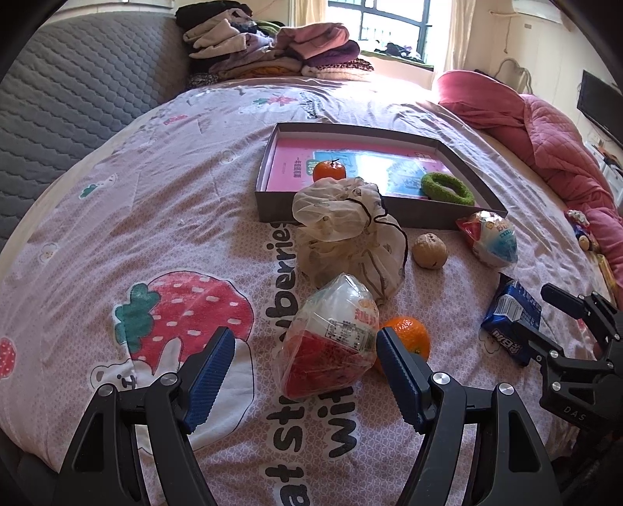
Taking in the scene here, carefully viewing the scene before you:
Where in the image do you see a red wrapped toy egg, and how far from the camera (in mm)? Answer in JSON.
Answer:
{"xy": [331, 343], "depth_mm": 107}

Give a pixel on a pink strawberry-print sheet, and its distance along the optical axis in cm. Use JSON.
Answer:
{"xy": [156, 218], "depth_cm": 22.6}

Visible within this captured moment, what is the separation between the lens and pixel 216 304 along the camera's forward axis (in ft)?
0.52

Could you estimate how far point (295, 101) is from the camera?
0.51 meters

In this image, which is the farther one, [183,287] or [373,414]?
[183,287]

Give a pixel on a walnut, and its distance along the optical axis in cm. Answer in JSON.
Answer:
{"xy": [429, 250], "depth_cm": 17.8}

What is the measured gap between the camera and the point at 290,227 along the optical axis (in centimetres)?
22.2

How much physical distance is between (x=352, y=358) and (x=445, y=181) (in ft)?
0.94

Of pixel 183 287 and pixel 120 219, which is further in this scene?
pixel 120 219

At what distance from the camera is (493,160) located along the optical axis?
407 millimetres

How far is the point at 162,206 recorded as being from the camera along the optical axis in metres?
0.24

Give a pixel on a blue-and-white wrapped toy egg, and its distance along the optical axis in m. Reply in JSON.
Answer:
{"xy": [493, 239], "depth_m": 0.172}

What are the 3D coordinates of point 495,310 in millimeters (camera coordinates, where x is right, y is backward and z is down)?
(155, -152, 36)

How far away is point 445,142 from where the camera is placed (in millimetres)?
436

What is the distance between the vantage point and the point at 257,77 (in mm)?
907

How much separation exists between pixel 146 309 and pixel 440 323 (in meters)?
0.22

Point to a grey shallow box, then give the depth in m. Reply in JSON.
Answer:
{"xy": [273, 212], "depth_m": 0.221}

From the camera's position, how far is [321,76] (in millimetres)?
897

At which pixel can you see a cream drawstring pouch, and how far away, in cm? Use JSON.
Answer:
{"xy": [347, 241], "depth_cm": 15.7}

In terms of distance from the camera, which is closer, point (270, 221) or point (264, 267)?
point (264, 267)

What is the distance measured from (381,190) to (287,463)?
0.28 m

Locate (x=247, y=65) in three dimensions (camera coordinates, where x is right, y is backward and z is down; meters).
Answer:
(-0.308, -0.875, -1.023)

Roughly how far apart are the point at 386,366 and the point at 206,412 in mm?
78
